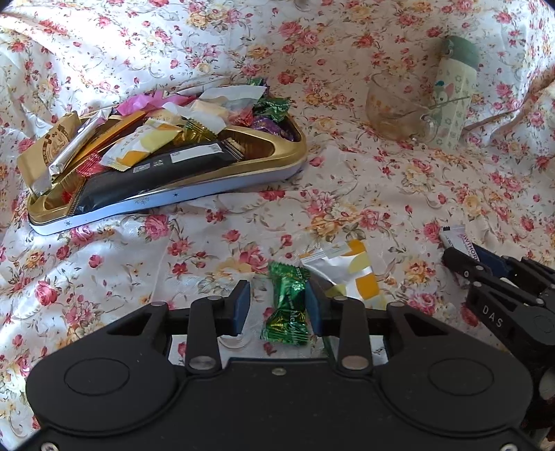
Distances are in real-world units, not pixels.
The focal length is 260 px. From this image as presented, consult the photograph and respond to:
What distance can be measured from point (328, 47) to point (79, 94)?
37.5 centimetres

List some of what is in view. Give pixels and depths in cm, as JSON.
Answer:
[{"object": "gold tray", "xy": [278, 153], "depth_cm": 21.9}, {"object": "green candy", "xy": [287, 309], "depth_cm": 14.7}, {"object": "white-and-yellow packet", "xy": [350, 274], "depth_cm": 17.8}]

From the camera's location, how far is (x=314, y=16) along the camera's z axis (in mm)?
247

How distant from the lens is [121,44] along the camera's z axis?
0.25 meters

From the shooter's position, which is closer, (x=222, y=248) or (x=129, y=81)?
(x=222, y=248)

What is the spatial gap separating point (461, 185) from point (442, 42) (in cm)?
22.7

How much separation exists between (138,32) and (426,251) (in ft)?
1.46

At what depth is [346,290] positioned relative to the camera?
0.548ft

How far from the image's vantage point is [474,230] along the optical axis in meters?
0.23

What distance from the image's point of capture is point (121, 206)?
0.629 ft

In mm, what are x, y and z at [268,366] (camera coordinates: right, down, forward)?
(-3, 36, 60)

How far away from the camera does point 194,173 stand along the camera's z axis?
181 mm

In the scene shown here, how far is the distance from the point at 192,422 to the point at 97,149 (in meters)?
0.26

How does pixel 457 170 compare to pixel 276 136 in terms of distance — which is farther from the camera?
pixel 457 170

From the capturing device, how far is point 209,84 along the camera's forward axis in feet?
0.90

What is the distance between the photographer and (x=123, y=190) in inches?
6.39

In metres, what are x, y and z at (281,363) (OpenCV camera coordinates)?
(0.000, 0.036, 0.061)

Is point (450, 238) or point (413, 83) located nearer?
point (450, 238)
